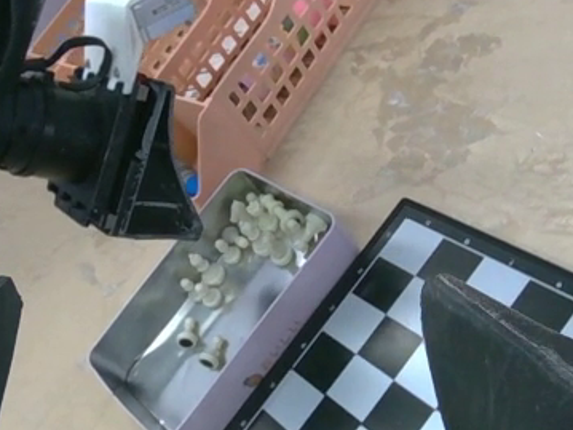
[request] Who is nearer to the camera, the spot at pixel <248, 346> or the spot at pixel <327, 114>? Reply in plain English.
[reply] Checking the spot at pixel <248, 346> against the spot at pixel <327, 114>, the one with less depth is the spot at pixel <248, 346>.
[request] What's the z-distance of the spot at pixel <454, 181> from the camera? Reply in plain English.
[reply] Seen from the camera, the spot at pixel <454, 181> lies at a depth of 50.2 centimetres.
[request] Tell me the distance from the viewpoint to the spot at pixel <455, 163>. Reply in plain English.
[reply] Looking through the camera, the spot at pixel <455, 163> is about 51.0 centimetres away.
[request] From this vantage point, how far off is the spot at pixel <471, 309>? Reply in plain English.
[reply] From the viewpoint of this photo, the spot at pixel <471, 309> is 12.4 centimetres away.
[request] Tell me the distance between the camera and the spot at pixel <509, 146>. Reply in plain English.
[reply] The scene depth at the spot at pixel <509, 146> is 49.6 centimetres.
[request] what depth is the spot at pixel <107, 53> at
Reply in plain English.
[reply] The spot at pixel <107, 53> has a depth from the camera of 39.9 centimetres.
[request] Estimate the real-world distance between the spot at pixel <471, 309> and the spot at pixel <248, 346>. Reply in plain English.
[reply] The spot at pixel <248, 346> lies at a distance from the spot at pixel <471, 309> of about 34.4 centimetres.
